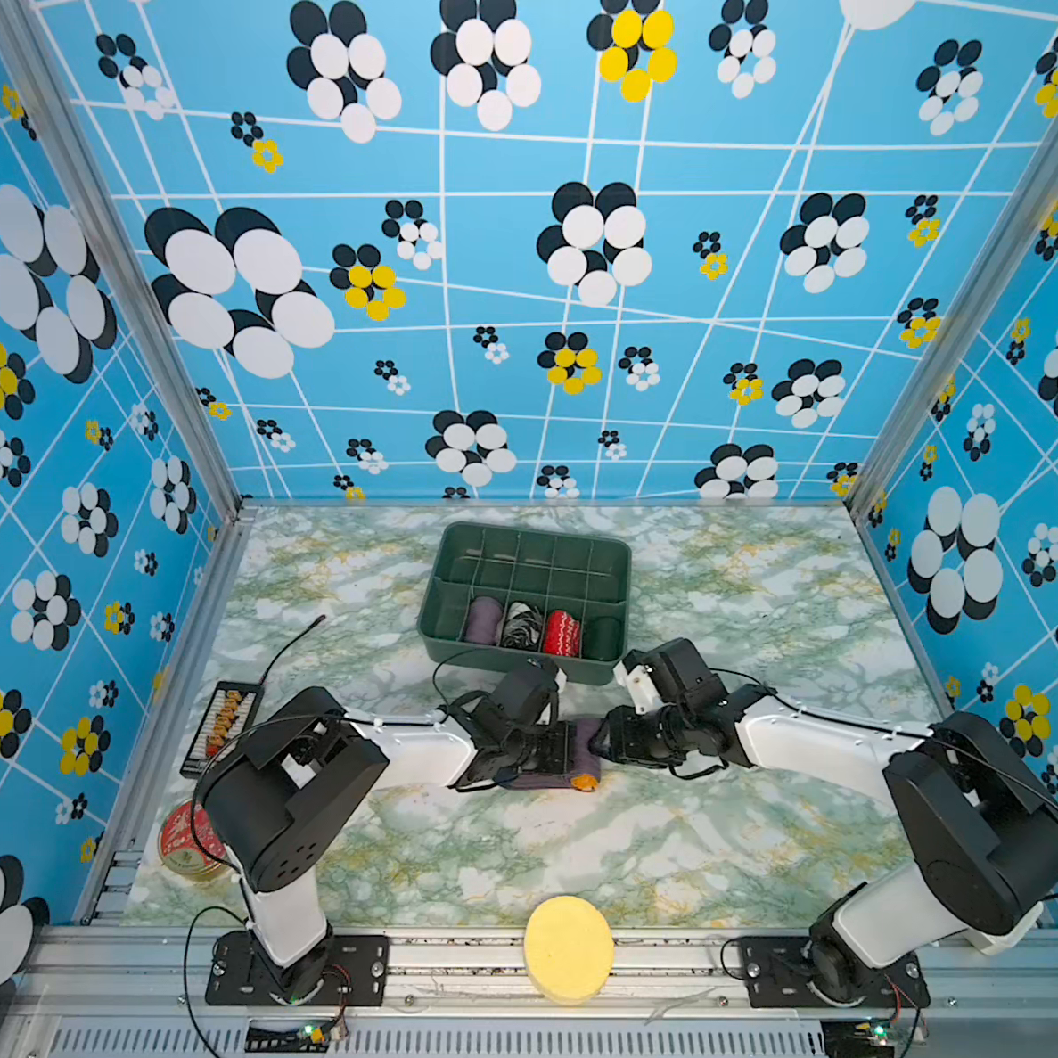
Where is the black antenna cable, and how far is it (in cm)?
(319, 619), 106.2 cm
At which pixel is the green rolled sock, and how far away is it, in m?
(601, 628), 0.987 m
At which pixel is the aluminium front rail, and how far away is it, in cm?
(136, 998), 73.6 cm
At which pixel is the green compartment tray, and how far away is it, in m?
(557, 597), 1.008 m
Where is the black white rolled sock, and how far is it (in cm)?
(522, 624), 97.8 cm
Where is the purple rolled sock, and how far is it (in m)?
(485, 611), 0.998 m
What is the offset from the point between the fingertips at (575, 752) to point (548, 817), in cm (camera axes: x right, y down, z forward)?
-4.0, 7.4, -4.1
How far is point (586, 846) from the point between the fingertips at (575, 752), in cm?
12.1
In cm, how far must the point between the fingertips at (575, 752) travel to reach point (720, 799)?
20.2
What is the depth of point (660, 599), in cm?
109.0
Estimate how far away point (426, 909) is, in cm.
79.8
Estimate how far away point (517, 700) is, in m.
0.730
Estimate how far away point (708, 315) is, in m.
0.973
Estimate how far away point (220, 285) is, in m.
0.943
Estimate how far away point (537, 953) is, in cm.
73.9
